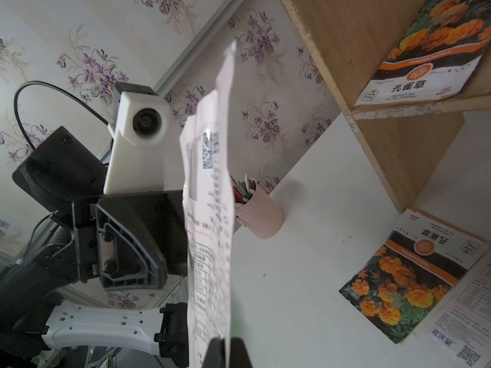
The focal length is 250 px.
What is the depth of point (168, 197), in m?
0.21
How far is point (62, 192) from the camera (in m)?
0.24
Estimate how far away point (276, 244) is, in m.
0.59
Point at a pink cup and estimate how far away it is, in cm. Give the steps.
Location: (260, 214)
Edge pixels: (249, 229), (273, 200)
Apparent span = √((273 - 249)² + (229 - 200)²) = 38 px
Real span ≈ 8.4 cm
Distance from the camera = focal length × real span / apparent span = 250 × 8.4 / 38 = 55.3 cm
